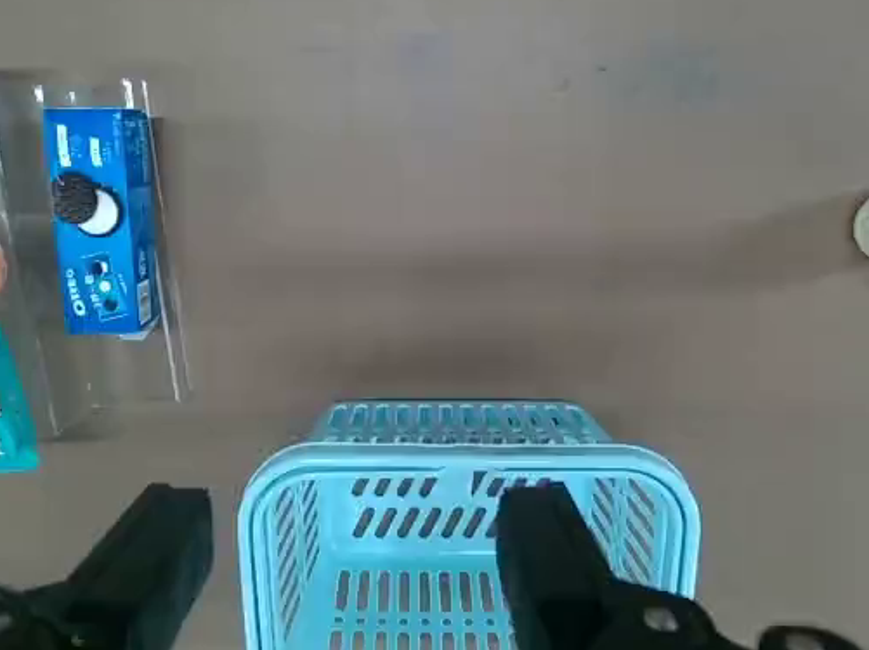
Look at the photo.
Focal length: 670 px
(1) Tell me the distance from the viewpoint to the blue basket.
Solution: ~57.8 cm
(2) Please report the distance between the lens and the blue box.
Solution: ~51.5 cm
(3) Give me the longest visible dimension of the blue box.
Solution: ~17.4 cm
